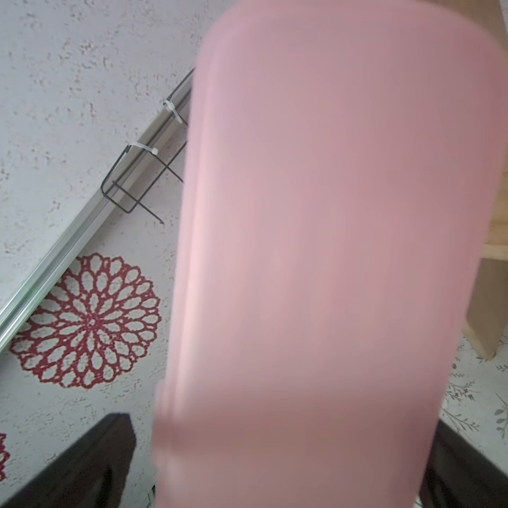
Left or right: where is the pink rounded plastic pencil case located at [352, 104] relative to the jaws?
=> Should be right.
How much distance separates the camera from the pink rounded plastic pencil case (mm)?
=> Estimated at 66 millimetres.
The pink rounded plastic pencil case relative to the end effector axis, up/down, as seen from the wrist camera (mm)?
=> Roughly 87 millimetres up.
